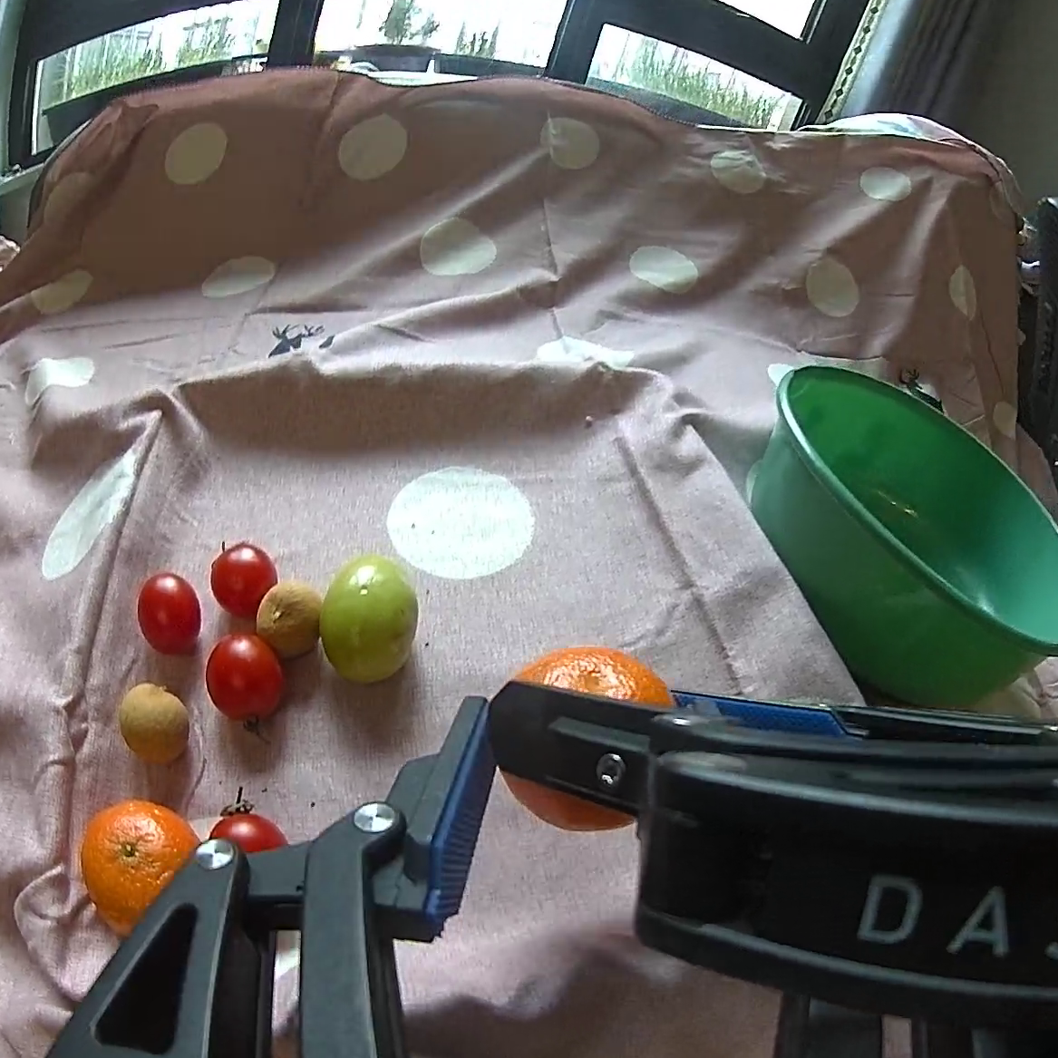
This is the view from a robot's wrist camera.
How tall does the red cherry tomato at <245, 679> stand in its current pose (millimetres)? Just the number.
24

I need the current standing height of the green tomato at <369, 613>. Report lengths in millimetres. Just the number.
31

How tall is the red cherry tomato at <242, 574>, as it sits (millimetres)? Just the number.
23

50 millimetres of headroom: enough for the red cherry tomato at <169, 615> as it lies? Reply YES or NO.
YES

